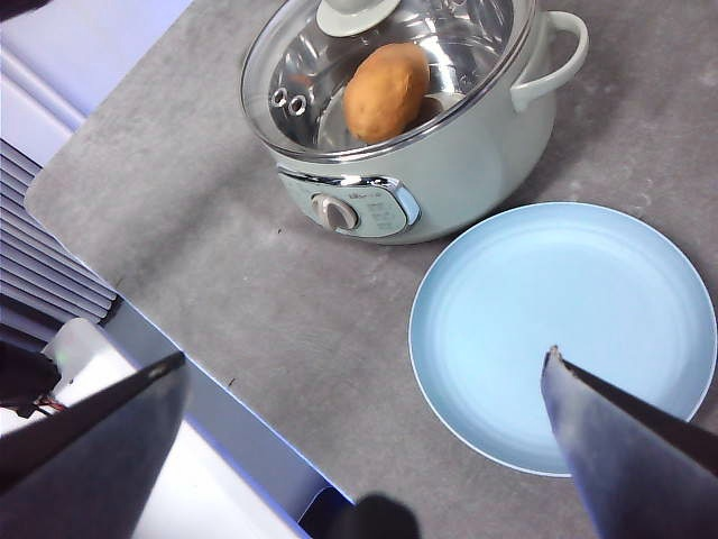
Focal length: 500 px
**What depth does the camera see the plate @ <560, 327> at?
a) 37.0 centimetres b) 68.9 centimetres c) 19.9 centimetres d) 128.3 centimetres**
a

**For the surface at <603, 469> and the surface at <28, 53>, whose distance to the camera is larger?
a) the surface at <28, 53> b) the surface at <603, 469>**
a

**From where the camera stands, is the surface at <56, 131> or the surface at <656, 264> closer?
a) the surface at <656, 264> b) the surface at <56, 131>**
a

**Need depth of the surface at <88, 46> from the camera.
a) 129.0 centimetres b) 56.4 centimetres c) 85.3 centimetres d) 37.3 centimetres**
a

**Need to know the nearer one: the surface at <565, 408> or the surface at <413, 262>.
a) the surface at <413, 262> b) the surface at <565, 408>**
b

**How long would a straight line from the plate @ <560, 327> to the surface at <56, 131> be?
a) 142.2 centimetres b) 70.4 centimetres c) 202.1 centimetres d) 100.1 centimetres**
a

